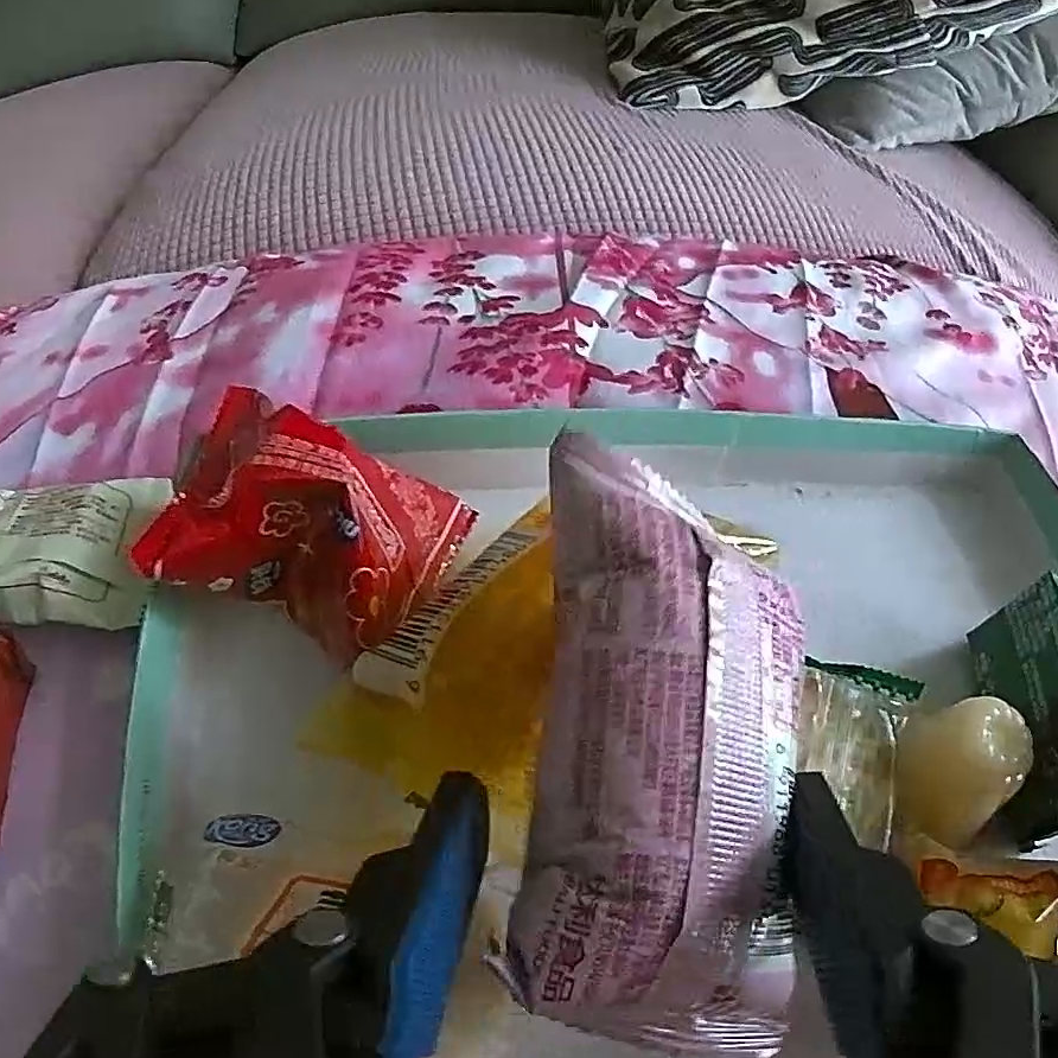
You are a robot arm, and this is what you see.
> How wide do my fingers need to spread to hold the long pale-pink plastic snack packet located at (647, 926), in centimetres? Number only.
3.8
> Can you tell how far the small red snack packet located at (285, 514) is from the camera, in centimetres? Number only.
15.6
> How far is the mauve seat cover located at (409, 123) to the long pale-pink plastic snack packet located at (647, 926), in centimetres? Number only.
46.6
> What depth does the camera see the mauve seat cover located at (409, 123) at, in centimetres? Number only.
37.1
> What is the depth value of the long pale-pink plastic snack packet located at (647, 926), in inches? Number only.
3.7
